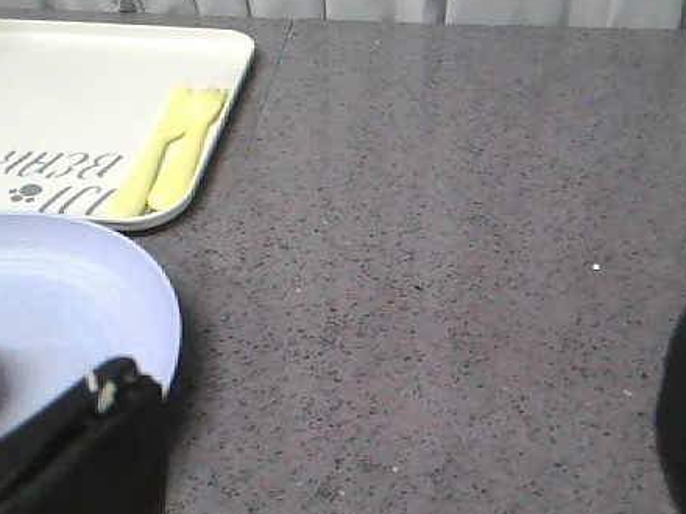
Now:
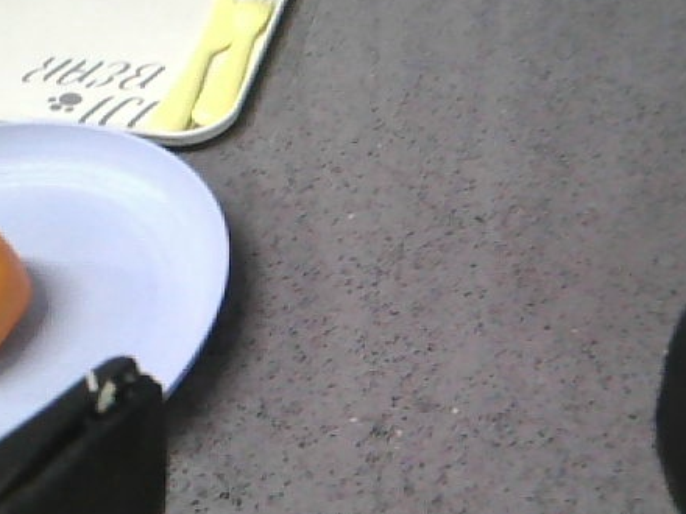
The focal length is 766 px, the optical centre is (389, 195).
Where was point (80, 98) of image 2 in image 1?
[40, 189]
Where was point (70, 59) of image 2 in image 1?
[31, 152]
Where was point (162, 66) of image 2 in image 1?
[120, 155]
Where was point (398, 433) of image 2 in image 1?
[341, 494]
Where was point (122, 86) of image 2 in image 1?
[80, 176]
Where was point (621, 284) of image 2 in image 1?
[548, 343]
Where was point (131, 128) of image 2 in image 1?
[89, 215]
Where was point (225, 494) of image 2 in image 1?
out of view
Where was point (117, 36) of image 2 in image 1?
[77, 128]
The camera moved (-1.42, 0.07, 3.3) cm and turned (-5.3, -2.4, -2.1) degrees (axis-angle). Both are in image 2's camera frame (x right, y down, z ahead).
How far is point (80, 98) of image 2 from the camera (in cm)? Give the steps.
In image 1: (40, 189)
Lens distortion: small
With the camera's turn undone = (40, 189) rotated by (5.3, 2.4, 2.1) degrees = (78, 107)
Disparity in y = 107 - 98 = 9 px, too small to triangulate
Depth by eye ≈ 46.9 cm
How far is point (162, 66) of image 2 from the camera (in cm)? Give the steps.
In image 1: (120, 155)
Lens distortion: small
With the camera's turn undone = (120, 155) rotated by (5.3, 2.4, 2.1) degrees = (156, 75)
Disparity in y = 75 - 66 = 9 px, too small to triangulate
Depth by eye ≈ 49.7 cm
